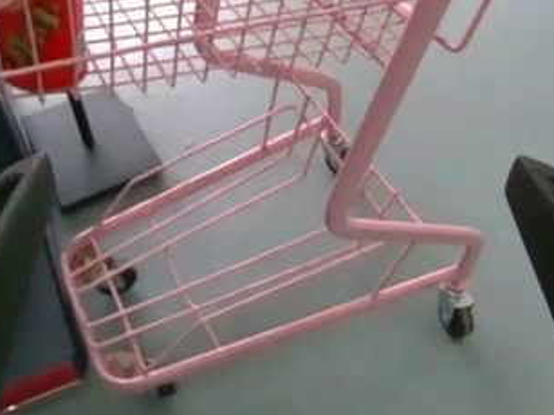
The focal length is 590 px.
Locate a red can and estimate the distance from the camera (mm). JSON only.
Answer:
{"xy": [33, 22], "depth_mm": 386}

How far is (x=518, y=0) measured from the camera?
5.566 feet

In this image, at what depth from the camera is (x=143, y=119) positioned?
1.358 m

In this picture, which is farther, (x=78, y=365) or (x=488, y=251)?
(x=488, y=251)

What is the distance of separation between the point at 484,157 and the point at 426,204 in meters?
0.204

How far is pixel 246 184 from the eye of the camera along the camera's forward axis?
121.0cm

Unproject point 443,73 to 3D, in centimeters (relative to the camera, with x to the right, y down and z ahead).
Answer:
(40.7, -33.4, 149.2)

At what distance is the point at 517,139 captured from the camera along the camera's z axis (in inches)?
54.04

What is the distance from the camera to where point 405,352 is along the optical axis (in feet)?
3.348

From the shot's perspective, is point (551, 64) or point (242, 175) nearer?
point (242, 175)

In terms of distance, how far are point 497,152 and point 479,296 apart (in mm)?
393

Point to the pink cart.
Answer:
[367,138]

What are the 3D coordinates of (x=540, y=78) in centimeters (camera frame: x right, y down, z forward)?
(64.5, -32.0, 150.1)

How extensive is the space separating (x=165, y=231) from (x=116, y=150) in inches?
9.02

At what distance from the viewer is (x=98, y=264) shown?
935 mm

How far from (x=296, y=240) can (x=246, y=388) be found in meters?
0.291

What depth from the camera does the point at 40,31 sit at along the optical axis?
0.394 m

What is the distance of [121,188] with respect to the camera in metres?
1.189
